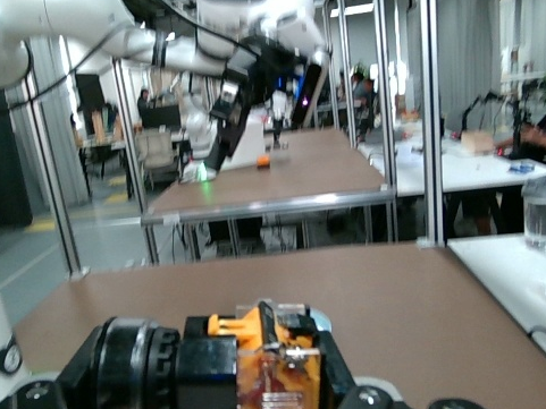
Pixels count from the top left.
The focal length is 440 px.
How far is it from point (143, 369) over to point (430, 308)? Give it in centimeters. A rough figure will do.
roughly 99 cm
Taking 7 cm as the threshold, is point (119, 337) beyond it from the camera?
Yes.
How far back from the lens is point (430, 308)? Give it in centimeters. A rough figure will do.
102 cm or so.
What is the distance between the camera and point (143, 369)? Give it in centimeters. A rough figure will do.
The depth is 13 cm.
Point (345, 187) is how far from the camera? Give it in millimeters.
About 2102 mm from the camera.
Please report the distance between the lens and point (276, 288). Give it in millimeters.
About 1193 mm from the camera.
